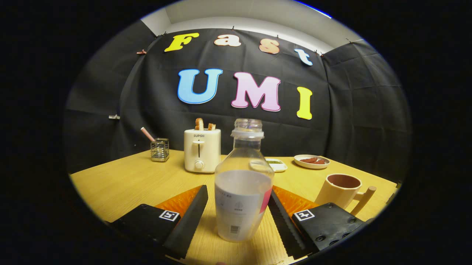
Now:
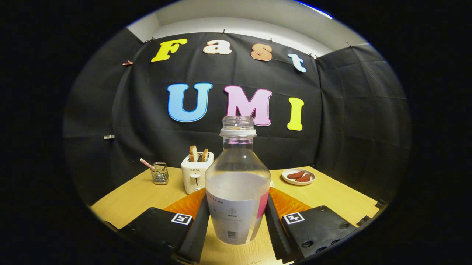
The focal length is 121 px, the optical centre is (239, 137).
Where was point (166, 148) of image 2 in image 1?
[171, 127]
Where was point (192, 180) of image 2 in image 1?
[194, 149]
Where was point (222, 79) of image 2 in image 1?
[232, 66]
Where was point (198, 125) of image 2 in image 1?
[206, 108]
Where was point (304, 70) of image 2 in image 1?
[311, 63]
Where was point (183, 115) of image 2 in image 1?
[192, 97]
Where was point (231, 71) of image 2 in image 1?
[240, 61]
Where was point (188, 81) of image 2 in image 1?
[200, 67]
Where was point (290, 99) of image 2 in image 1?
[299, 88]
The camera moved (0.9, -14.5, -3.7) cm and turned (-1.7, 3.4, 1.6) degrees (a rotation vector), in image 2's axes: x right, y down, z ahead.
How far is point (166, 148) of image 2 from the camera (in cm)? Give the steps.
Match in image 1: (171, 127)
Lens distortion: too large to triangulate
Estimated depth ≈ 68.9 cm
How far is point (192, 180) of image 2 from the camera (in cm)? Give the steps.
Match in image 1: (194, 149)
Lens distortion: too large to triangulate
Estimated depth ≈ 40.3 cm
